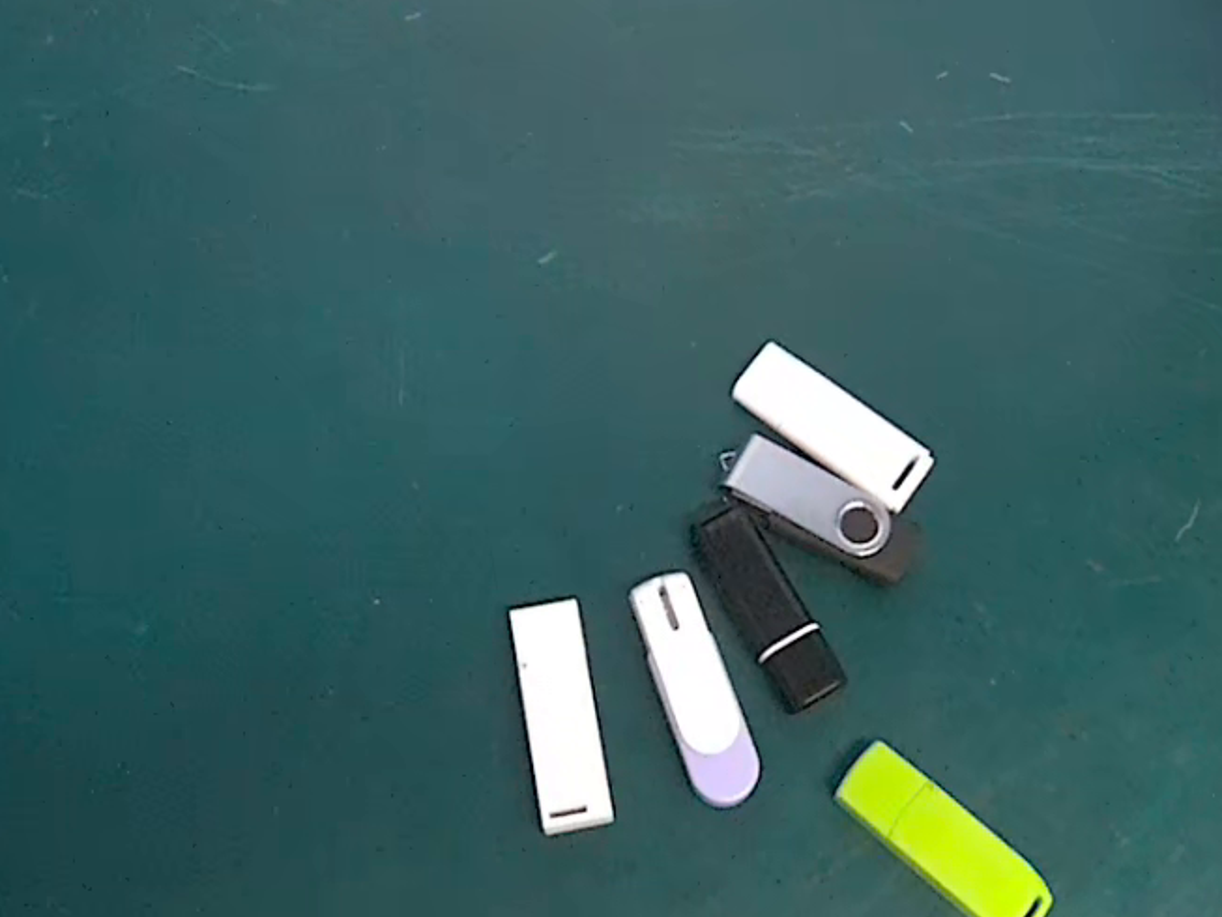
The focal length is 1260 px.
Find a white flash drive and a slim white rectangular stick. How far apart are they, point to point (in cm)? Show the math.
White flash drive: pixel (697, 695), depth ≈ 31.5 cm
Slim white rectangular stick: pixel (560, 710), depth ≈ 31.6 cm
Gap in the image plane ≈ 3.4 cm
Depth gap = 31.6 - 31.5 = 0.1 cm
Distance = sqrt(gap in the image plane^2 + depth gap^2) = sqrt(3.4^2 + 0.1^2) = 3.4 cm
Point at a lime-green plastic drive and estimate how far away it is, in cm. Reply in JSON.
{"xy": [908, 813], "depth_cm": 31.4}
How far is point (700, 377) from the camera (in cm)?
34.6
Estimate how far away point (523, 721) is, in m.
0.32
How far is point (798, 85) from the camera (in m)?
0.37
